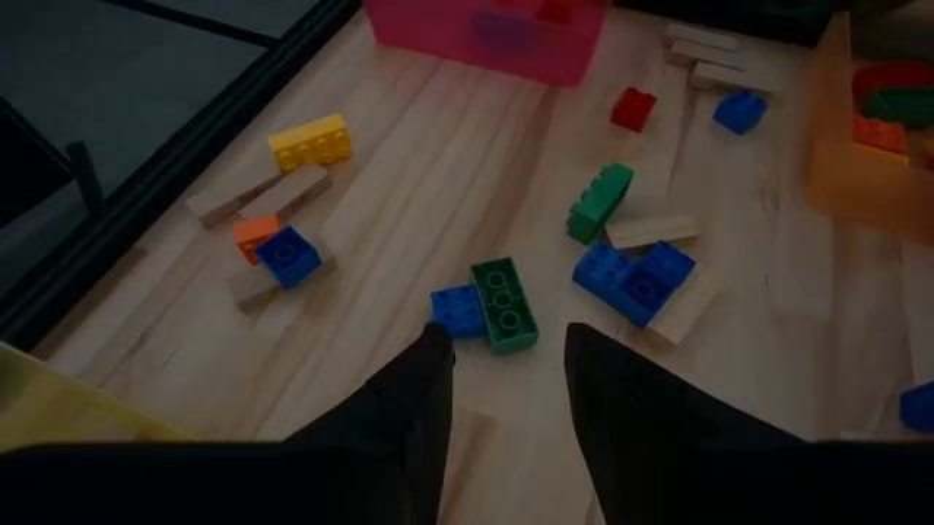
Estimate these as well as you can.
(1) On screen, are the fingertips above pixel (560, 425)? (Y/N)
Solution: Y
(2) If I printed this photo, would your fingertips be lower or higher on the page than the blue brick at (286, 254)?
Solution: lower
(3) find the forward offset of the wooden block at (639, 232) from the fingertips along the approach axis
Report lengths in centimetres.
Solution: 25.7 centimetres
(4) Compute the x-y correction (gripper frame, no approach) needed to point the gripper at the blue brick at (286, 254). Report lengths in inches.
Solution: left: 5.5 inches / down: 2.0 inches
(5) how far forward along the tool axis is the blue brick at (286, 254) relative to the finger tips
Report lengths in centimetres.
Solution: 21.7 centimetres
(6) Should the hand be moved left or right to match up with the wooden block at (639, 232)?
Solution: right
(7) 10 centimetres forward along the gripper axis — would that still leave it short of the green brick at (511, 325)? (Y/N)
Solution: Y
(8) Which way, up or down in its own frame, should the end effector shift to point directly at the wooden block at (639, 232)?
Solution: down
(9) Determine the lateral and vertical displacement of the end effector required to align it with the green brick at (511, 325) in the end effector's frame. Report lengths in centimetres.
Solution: right: 1.7 centimetres / down: 9.3 centimetres
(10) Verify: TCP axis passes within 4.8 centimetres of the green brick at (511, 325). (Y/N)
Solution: N
